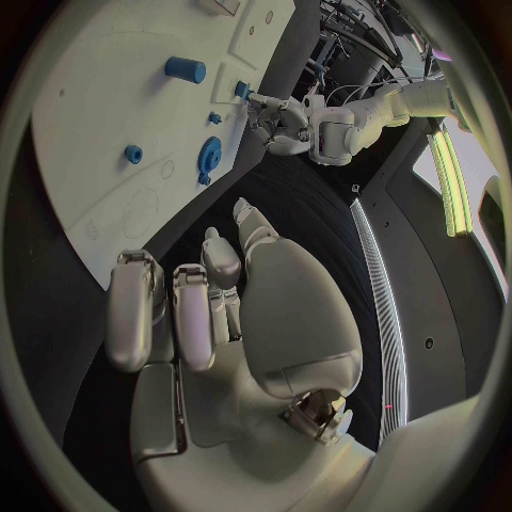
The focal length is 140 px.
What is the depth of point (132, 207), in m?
0.138
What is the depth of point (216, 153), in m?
0.233
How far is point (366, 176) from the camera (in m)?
2.276
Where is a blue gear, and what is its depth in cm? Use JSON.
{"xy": [210, 154], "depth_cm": 22.7}
